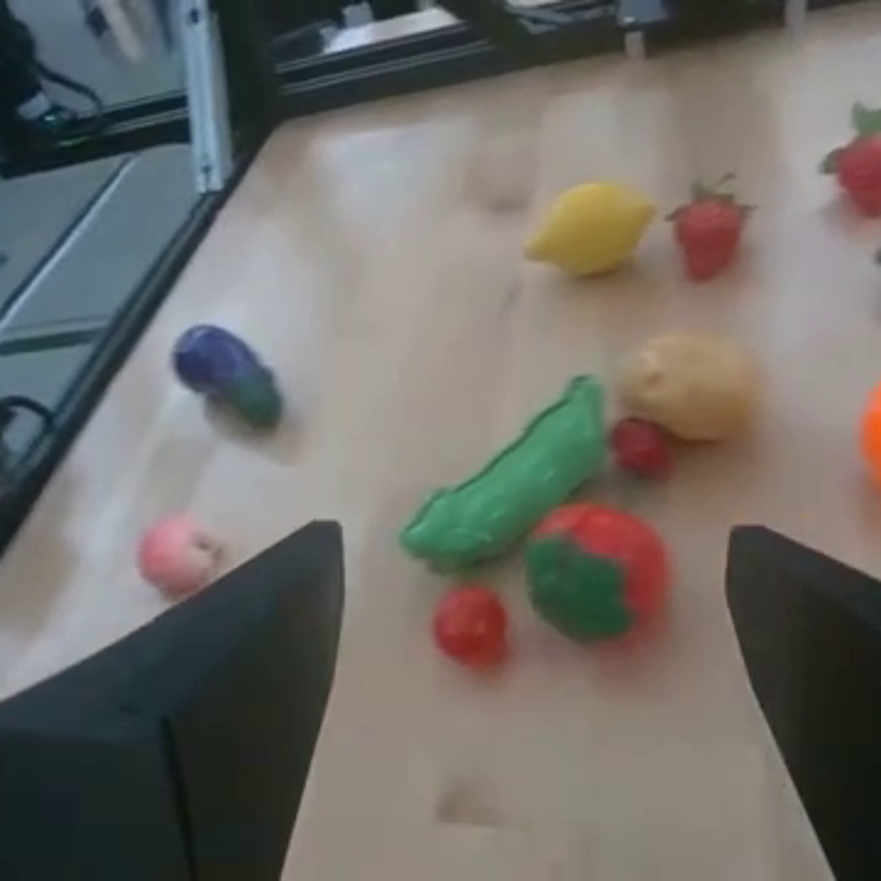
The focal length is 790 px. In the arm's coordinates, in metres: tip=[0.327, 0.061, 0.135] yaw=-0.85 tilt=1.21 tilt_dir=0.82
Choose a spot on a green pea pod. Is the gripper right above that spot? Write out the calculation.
Green pea pod: pixel (480, 515)
Spot straight below the gripper: below the picture
Error right in the picture ≈ -0.039 m
Error up in the picture ≈ 0.122 m
Picture right, in the arm's axes = (cos(yaw), sin(yaw)) = (cos(-0.85), sin(-0.85)) = (0.660, -0.751)
Picture up, in the arm's axes = (-sin(yaw), cos(yaw)) = (0.751, 0.660)
Move = error right × picture right + error up × picture up = -0.039 × (0.660, -0.751) + 0.122 × (0.751, 0.660) = (0.066, 0.110) m
New position = tip + move = (0.327, 0.061) + (0.066, 0.110) = (0.393, 0.171) m
Distance to move = √(0.066² + 0.110²) = 0.128 m
Lined up (within 0.02 m)? 0.128 ≥ 0.02, so no
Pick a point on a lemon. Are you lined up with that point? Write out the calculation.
Lemon: pixel (588, 233)
Spot straight below the gripper: below the picture
Error right in the picture ≈ 0.020 m
Error up in the picture ≈ 0.278 m
Picture right, in the arm's axes = (cos(yaw), sin(yaw)) = (cos(-0.85), sin(-0.85)) = (0.660, -0.751)
Picture up, in the arm's axes = (-sin(yaw), cos(yaw)) = (0.751, 0.660)
Move = error right × picture right + error up × picture up = 0.020 × (0.660, -0.751) + 0.278 × (0.751, 0.660) = (0.222, 0.168) m
New position = tip + move = (0.327, 0.061) + (0.222, 0.168) = (0.549, 0.229) m
Distance to move = √(0.222² + 0.168²) = 0.278 m
Lined up (within 0.02 m)? 0.278 ≥ 0.02, so no
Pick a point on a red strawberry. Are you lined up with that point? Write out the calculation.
Red strawberry: pixel (872, 162)
Spot straight below the gripper: below the picture
Error right in the picture ≈ 0.155 m
Error up in the picture ≈ 0.290 m
Picture right, in the arm's axes = (cos(yaw), sin(yaw)) = (cos(-0.85), sin(-0.85)) = (0.660, -0.751)
Picture up, in the arm's axes = (-sin(yaw), cos(yaw)) = (0.751, 0.660)
Move = error right × picture right + error up × picture up = 0.155 × (0.660, -0.751) + 0.290 × (0.751, 0.660) = (0.320, 0.075) m
New position = tip + move = (0.327, 0.061) + (0.320, 0.075) = (0.647, 0.136) m
Distance to move = √(0.320² + 0.075²) = 0.329 m
Lined up (within 0.02 m)? 0.329 ≥ 0.02, so no
